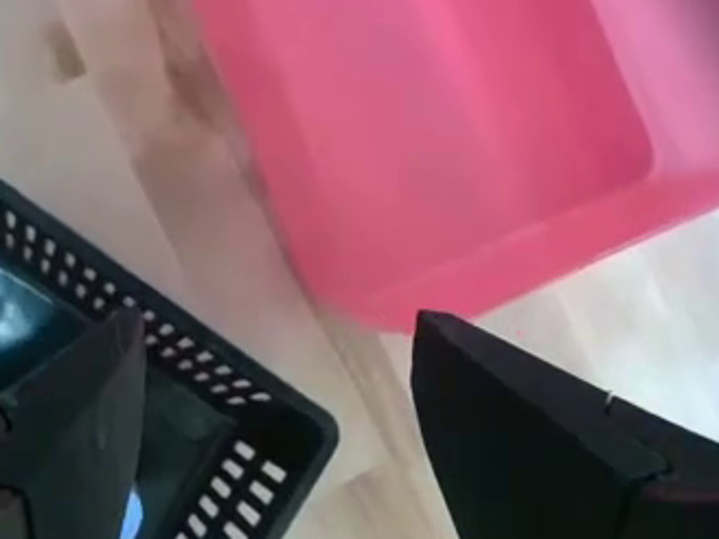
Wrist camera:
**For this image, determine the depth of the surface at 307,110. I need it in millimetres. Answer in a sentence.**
Along the camera's viewing axis, the surface at 307,110 is 271 millimeters out.

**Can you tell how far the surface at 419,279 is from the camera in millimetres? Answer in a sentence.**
The depth at the surface at 419,279 is 280 millimeters.

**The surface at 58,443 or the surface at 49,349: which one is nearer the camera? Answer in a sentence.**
Of the surface at 58,443 and the surface at 49,349, the shallower in depth is the surface at 58,443.

